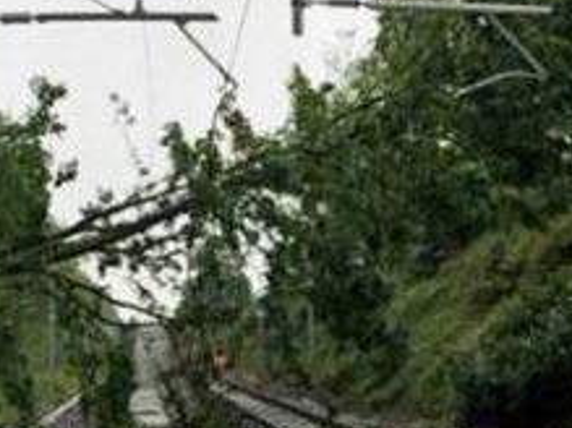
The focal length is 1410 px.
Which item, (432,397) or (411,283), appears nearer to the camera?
(432,397)

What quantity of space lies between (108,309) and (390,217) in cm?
350

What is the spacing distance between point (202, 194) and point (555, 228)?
20123 mm

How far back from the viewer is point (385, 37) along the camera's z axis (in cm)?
2041

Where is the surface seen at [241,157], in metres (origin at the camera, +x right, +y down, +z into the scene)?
(-0.50, -0.63, 15.64)

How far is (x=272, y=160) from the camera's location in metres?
15.5

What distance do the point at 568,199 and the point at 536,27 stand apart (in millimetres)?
2171

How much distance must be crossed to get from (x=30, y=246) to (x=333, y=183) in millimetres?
3555

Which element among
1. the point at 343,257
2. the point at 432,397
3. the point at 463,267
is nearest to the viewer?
the point at 343,257

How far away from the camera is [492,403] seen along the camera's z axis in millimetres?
24415

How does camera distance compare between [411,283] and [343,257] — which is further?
[411,283]

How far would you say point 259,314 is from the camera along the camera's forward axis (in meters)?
16.1

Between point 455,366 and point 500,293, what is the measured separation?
7.65 m

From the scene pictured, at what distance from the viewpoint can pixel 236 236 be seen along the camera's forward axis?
51.5 feet

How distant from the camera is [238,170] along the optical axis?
15581 mm

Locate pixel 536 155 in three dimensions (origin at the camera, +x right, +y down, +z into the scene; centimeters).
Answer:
(297, -70, 1680)

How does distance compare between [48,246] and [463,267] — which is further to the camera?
[463,267]

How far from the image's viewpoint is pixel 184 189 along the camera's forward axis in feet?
51.9

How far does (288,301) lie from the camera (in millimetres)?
15875

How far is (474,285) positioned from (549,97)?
22247 mm

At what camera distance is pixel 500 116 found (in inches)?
644

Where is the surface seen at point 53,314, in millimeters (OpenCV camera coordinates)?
(-2731, 1181, 16427)

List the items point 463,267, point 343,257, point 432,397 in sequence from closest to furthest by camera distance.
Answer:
point 343,257, point 432,397, point 463,267
